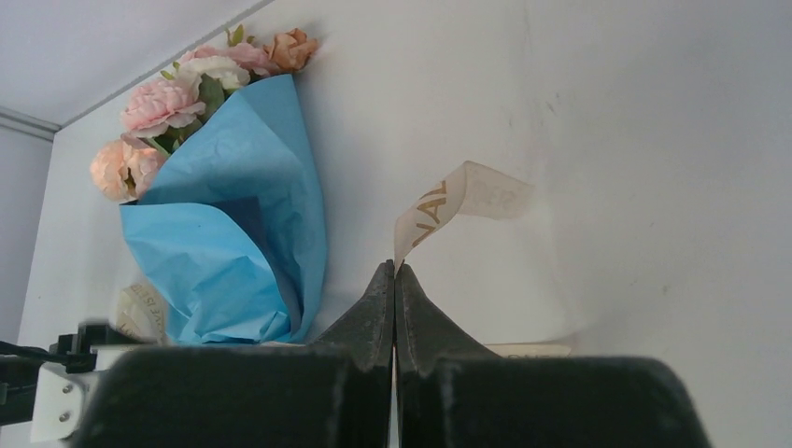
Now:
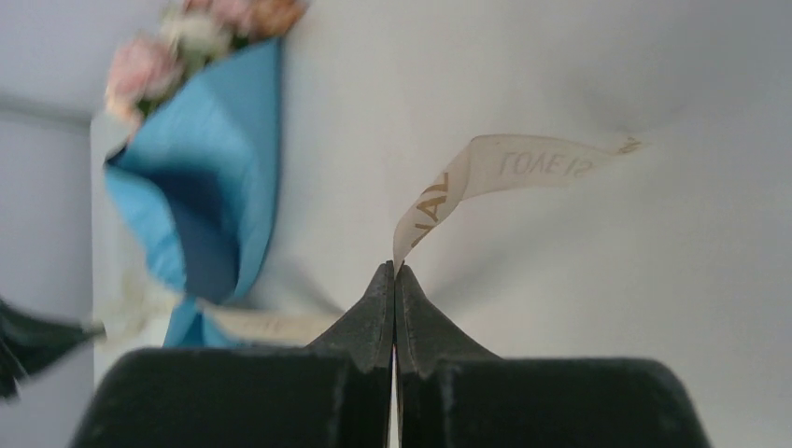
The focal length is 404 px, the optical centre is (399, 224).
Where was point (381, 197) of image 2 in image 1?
hidden
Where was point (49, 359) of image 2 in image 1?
out of view
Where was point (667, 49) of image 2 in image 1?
[655, 238]
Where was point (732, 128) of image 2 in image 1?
[706, 326]
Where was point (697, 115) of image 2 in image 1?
[677, 306]
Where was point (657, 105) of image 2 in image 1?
[642, 287]
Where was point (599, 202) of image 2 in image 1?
hidden
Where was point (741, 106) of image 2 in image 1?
[714, 309]
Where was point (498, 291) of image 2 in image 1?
hidden
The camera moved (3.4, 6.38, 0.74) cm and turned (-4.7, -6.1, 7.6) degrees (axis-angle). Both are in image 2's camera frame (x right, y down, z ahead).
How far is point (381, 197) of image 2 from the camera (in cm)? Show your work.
In image 1: hidden, so can't triangulate
Depth by eye ≈ 33.9 cm
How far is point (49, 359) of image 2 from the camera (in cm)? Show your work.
In image 1: out of view, so can't triangulate
Depth by eye ≈ 43.6 cm
